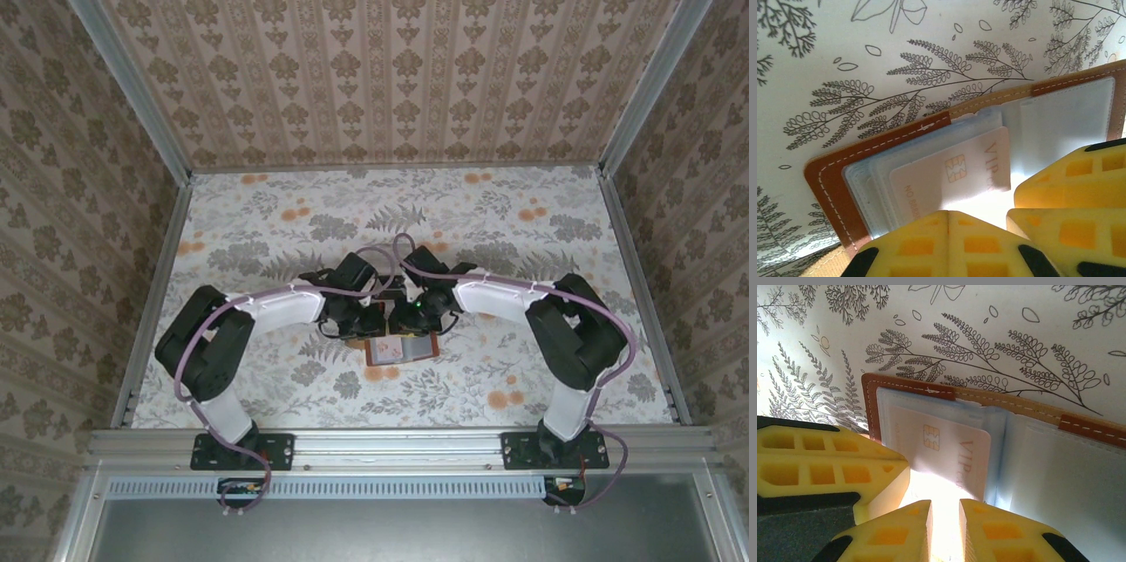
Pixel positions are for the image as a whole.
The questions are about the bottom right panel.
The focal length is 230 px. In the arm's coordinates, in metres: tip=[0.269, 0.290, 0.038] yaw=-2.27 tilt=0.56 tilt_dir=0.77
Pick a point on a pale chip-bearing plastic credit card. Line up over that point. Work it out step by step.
Pale chip-bearing plastic credit card: pixel (947, 453)
Where the gripper would land: (960, 491)
Error right in the picture ≈ -0.008 m
Error up in the picture ≈ 0.018 m
Picture right, in the arm's axes = (cos(yaw), sin(yaw)) = (cos(-2.27), sin(-2.27)) = (-0.644, -0.765)
Picture up, in the arm's axes = (-sin(yaw), cos(yaw)) = (0.765, -0.644)
Move = error right × picture right + error up × picture up = -0.008 × (-0.644, -0.765) + 0.018 × (0.765, -0.644) = (0.019, -0.005) m
New position = tip + move = (0.269, 0.290) + (0.019, -0.005) = (0.288, 0.285) m
Distance to move = √(0.019² + (-0.005)²) = 0.01965 m
Lined up before the move (within 0.02 m)? 0.01965 < 0.02, so yes
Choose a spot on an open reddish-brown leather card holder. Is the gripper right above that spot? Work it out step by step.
Open reddish-brown leather card holder: pixel (901, 386)
Where the gripper would land: (960, 491)
Error right in the picture ≈ -0.039 m
Error up in the picture ≈ 0.043 m
Picture right, in the arm's axes = (cos(yaw), sin(yaw)) = (cos(-2.27), sin(-2.27)) = (-0.644, -0.765)
Picture up, in the arm's axes = (-sin(yaw), cos(yaw)) = (0.765, -0.644)
Move = error right × picture right + error up × picture up = -0.039 × (-0.644, -0.765) + 0.043 × (0.765, -0.644) = (0.058, 0.002) m
New position = tip + move = (0.269, 0.290) + (0.058, 0.002) = (0.327, 0.292) m
Distance to move = √(0.058² + 0.002²) = 0.058 m
Lined up (within 0.02 m)? 0.058 ≥ 0.02, so no
